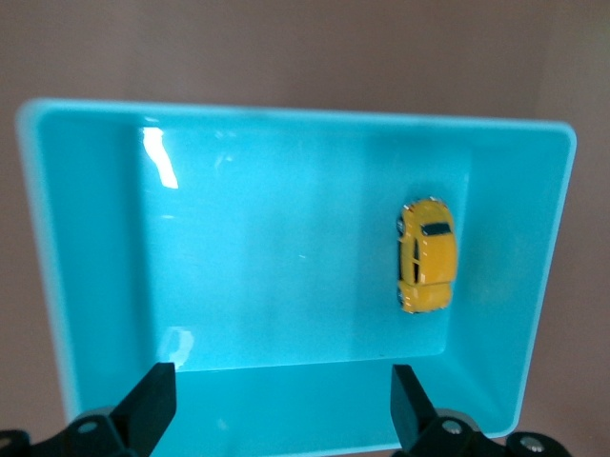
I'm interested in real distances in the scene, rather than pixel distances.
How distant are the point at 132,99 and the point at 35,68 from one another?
2.70 inches

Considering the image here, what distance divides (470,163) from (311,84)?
157 millimetres

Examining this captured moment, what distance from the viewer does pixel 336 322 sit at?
0.350 metres

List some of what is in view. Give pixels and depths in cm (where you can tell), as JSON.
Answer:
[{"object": "car", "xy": [426, 254], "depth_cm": 30.1}, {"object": "bin", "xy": [38, 248]}]

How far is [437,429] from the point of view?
10.3 cm

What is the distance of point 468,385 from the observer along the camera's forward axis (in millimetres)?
328

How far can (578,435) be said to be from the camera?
1.439 feet

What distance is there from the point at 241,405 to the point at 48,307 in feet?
0.604

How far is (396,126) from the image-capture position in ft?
0.736

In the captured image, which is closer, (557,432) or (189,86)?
(189,86)

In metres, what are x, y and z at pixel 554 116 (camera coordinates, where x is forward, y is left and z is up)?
(0.333, -0.224, 0.106)

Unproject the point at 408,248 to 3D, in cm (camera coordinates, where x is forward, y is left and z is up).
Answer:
(31.3, -8.5, -1.3)

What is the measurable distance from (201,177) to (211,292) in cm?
10.1

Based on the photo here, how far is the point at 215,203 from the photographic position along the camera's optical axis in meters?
0.304

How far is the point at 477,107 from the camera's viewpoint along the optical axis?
1.049 ft

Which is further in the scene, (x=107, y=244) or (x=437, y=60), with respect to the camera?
(x=437, y=60)

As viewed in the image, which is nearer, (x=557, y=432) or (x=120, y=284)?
(x=120, y=284)

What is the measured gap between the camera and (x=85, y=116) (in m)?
0.210
